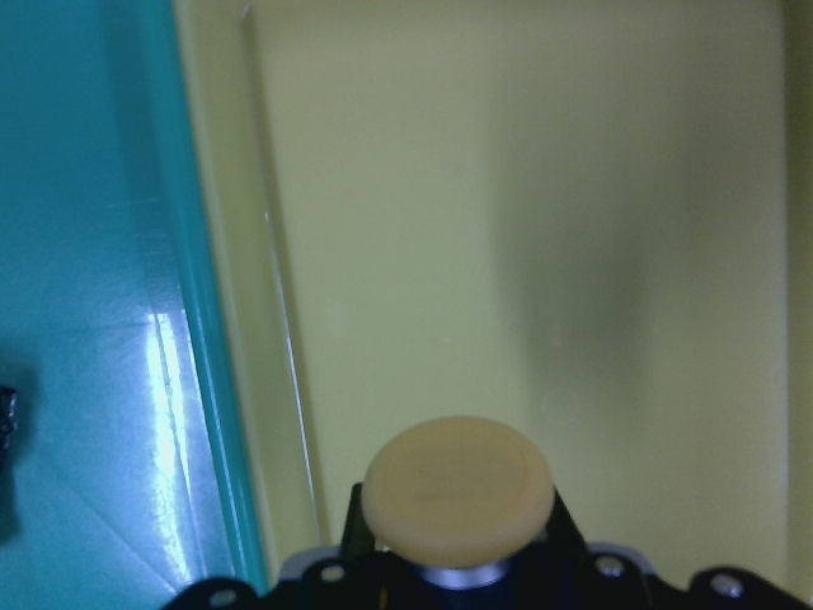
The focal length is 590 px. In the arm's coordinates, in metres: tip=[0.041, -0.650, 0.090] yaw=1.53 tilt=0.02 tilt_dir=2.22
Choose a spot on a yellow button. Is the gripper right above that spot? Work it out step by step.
Yellow button: at (459, 489)
Going straight down, the gripper lands at: (434, 422)
Offset right in the picture ≈ -0.002 m
Offset up in the picture ≈ 0.024 m (as if seen from straight overhead; perspective puts the point's pixel below the landing spot)
Picture right, in the arm's axes = (cos(yaw), sin(yaw)) = (cos(1.53), sin(1.53)) = (0.041, 0.999)
Picture up, in the arm's axes = (-sin(yaw), cos(yaw)) = (-0.999, 0.041)
Move = offset right × picture right + offset up × picture up = -0.002 × (0.041, 0.999) + 0.024 × (-0.999, 0.041) = (-0.024, -0.001) m
New position = tip + move = (0.041, -0.650) + (-0.024, -0.001) = (0.017, -0.651) m
Distance to move = √((-0.024)² + (-0.001)²) = 0.024 m
Lined up (within 0.02 m)? 0.024 ≥ 0.02, so no
